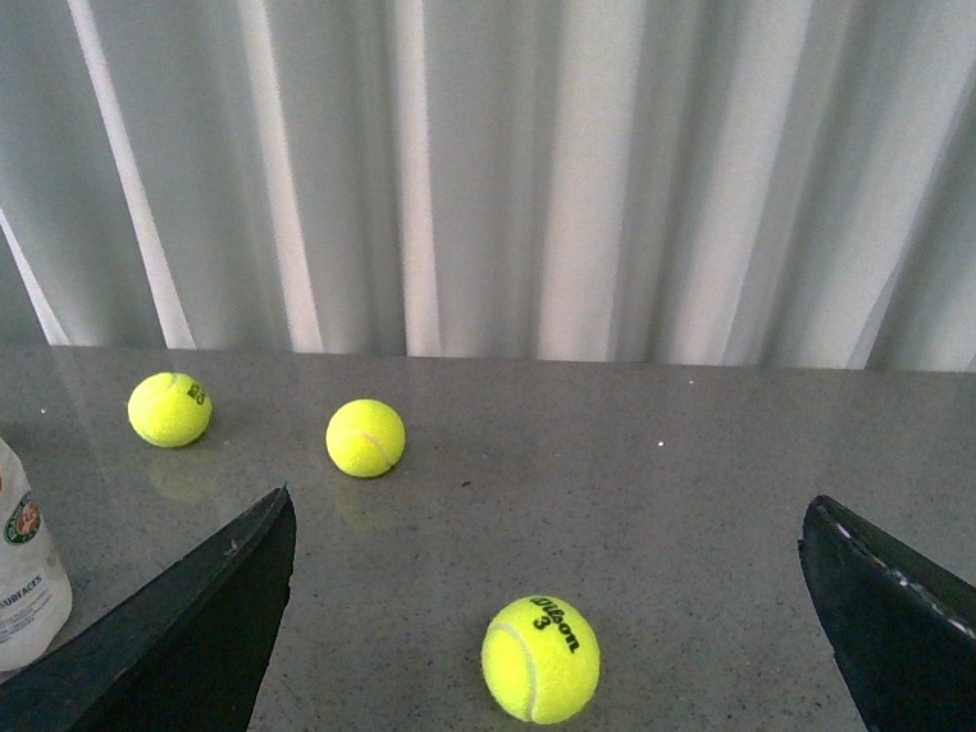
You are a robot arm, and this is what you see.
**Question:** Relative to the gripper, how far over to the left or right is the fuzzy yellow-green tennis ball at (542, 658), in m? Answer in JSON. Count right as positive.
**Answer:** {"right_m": 0.020}

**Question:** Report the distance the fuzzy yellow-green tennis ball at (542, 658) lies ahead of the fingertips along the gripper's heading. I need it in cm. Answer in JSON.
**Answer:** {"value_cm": 12.7}

